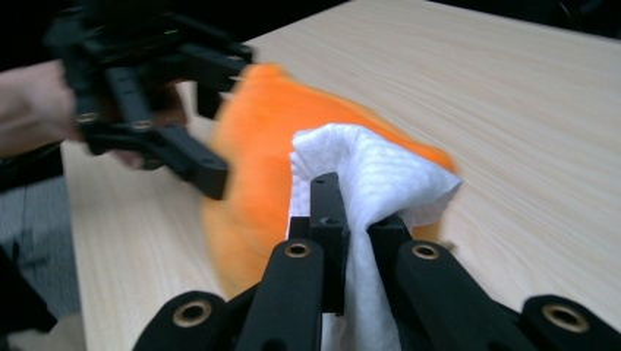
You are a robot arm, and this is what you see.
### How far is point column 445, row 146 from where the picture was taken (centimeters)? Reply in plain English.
The z-distance from the camera to point column 445, row 146 is 28.8 centimeters.

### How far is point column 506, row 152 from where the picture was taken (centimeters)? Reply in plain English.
The z-distance from the camera to point column 506, row 152 is 27.2 centimeters.

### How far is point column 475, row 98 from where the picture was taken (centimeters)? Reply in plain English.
The z-distance from the camera to point column 475, row 98 is 33.3 centimeters.

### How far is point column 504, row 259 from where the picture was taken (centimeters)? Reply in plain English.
The z-distance from the camera to point column 504, row 259 is 20.6 centimeters.

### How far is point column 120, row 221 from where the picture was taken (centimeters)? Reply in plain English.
The z-distance from the camera to point column 120, row 221 is 27.9 centimeters.

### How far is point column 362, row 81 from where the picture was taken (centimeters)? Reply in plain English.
The z-distance from the camera to point column 362, row 81 is 39.0 centimeters.

